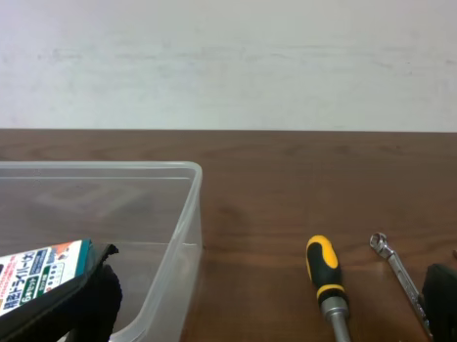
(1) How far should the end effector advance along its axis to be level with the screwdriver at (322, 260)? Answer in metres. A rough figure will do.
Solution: Still 0.16 metres.
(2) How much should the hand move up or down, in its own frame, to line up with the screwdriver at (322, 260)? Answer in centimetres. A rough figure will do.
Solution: The TCP, moving up or down in the gripper frame to center on the screwdriver at (322, 260), needs to go 12 centimetres down.
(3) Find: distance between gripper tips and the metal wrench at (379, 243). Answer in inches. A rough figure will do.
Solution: It measures 11 inches.
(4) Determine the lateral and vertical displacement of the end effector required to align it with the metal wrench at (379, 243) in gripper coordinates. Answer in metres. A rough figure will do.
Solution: In gripper coordinates, pointing the fingers straight at the metal wrench at (379, 243) calls for a shift of 0.12 metres to the right and 0.14 metres down.
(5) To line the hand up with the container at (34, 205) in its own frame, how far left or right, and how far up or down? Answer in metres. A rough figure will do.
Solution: In the end effector's frame, pointing the fingers straight at the container at (34, 205) calls for a shift of 0.23 metres to the left and 0.09 metres down.
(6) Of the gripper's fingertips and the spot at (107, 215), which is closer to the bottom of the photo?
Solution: The gripper's fingertips are closer to the bottom edge than the spot at (107, 215).
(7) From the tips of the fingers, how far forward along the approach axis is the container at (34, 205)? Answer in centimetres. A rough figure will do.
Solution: Roughly 20 centimetres ahead of the tips.
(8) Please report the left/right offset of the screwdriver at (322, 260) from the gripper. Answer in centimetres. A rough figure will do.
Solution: Looks like 5 centimetres to the right.
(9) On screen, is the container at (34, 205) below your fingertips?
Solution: No.
